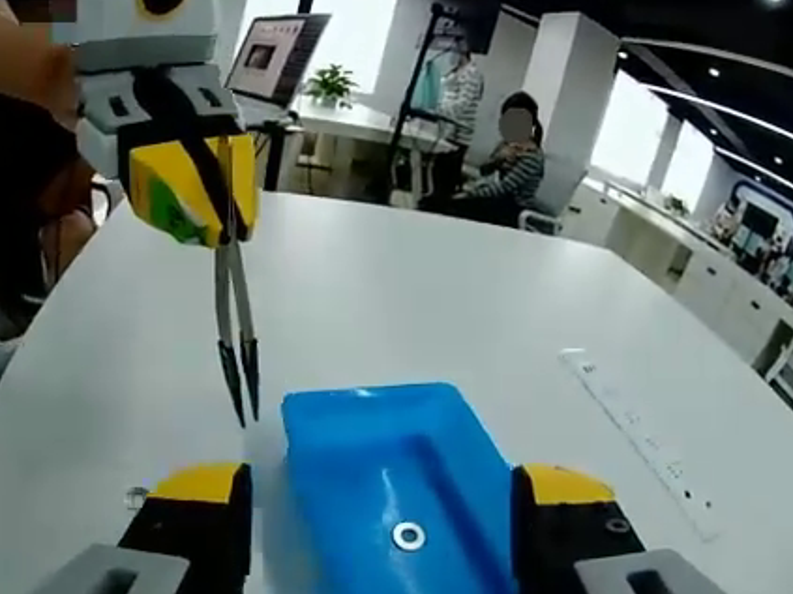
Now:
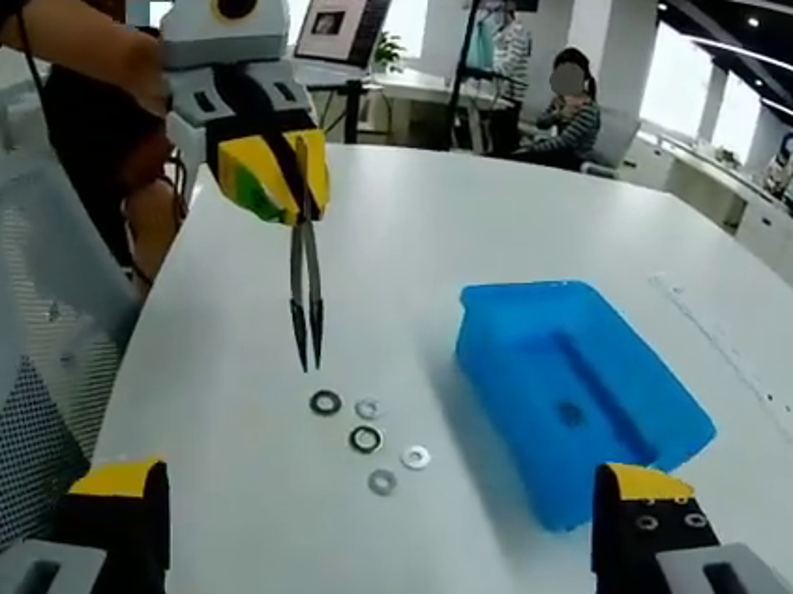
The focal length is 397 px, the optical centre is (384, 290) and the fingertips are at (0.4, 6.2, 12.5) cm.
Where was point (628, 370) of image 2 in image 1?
[487, 491]
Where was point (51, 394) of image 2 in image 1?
out of view
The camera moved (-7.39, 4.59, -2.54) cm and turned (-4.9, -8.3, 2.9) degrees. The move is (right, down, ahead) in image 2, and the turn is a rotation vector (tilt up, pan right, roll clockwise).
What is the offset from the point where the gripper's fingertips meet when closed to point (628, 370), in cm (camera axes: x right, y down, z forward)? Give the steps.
Same point in image 1: (487, 491)
Lens distortion: too large to triangulate
Depth ≈ 24.3 cm
Right of the camera ≈ 17.6 cm
Down from the camera ≈ 5.7 cm
From the fingertips = (right, down, depth) − fingertips = (17.6, 5.7, 24.3) − (0.4, 6.2, 12.5) = (17.2, -0.5, 11.8) cm
Between the fingers? no
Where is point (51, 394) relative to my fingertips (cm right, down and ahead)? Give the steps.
Same point in image 1: out of view, so can't triangulate
Depth ≈ 18.6 cm
Right of the camera ≈ -22.0 cm
Down from the camera ≈ 6.8 cm
From the fingertips = (right, down, depth) − fingertips = (-22.0, 6.8, 18.6) − (0.4, 6.2, 12.5) = (-22.4, 0.6, 6.1) cm
Between the fingers? no
